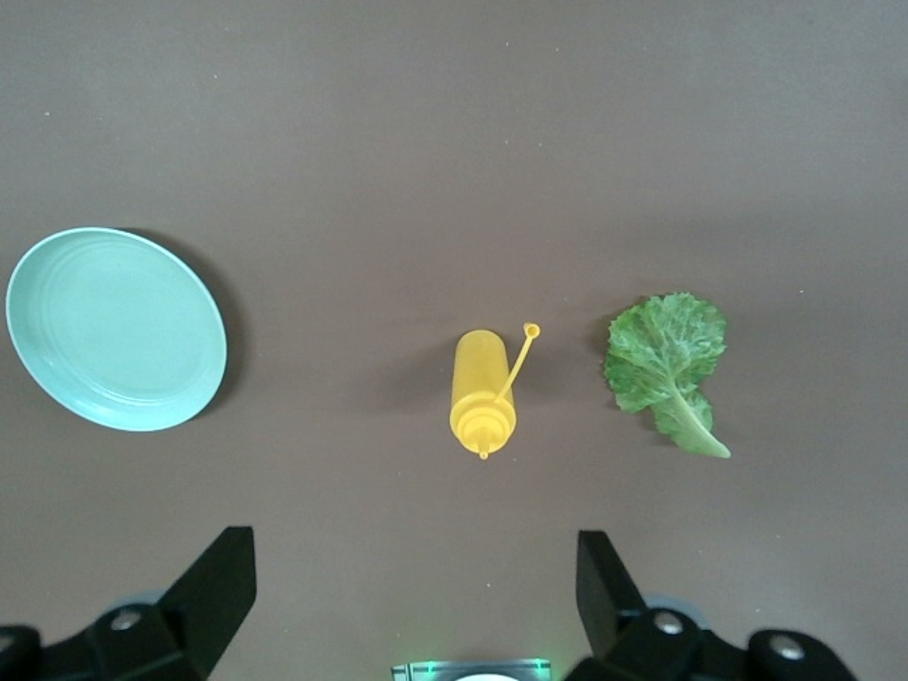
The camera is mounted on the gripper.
In the camera view, does sliding the yellow squeeze bottle at (484, 417) toward the leaf mean moving it left or right?
right

Swiping on a touchscreen showing this image from the yellow squeeze bottle at (484, 417) straight over to the leaf, would the swipe go left or right?
right

